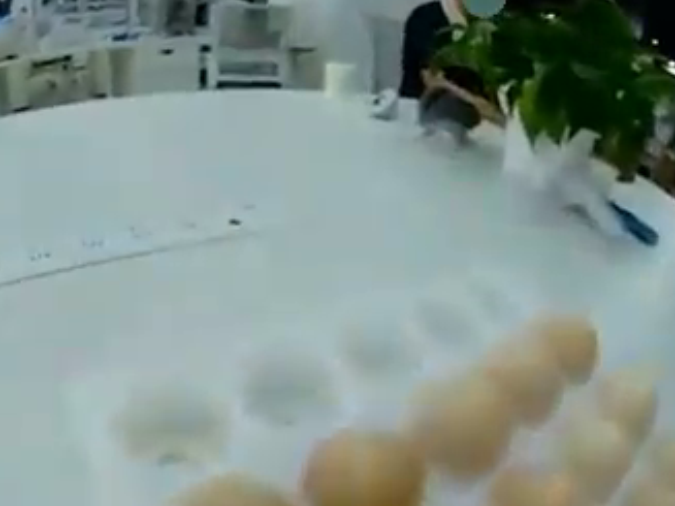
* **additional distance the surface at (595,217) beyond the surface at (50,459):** 0.447 metres
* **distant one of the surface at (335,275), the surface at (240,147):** the surface at (240,147)
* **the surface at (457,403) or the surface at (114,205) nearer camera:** the surface at (457,403)
